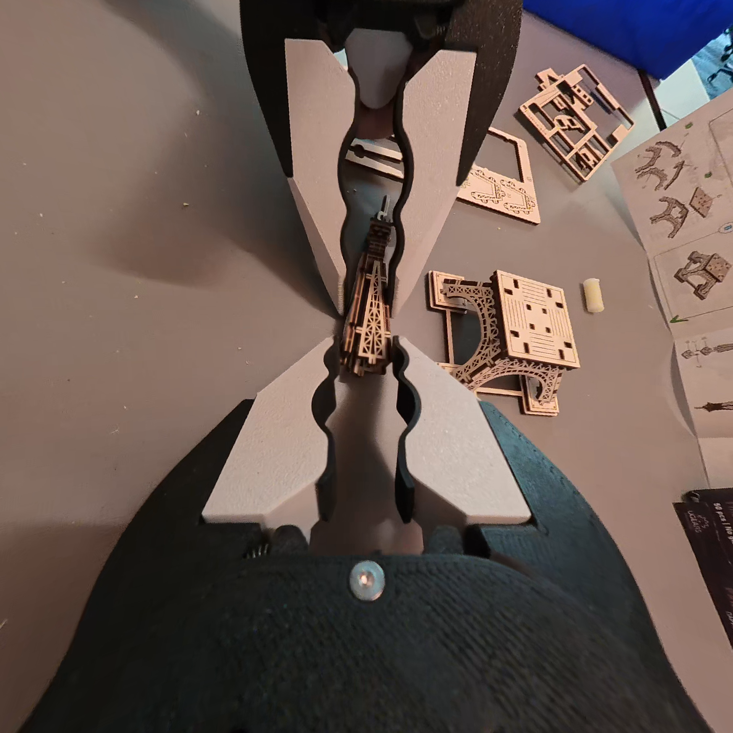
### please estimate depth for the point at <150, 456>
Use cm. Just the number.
11.9

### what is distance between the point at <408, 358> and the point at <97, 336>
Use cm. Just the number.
12.6

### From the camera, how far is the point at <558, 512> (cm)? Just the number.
6.4

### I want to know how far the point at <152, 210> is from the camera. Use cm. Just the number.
14.8

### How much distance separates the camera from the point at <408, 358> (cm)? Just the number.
11.3

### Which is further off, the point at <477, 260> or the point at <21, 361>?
point at <477, 260>

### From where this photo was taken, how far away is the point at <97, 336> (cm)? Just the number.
12.5

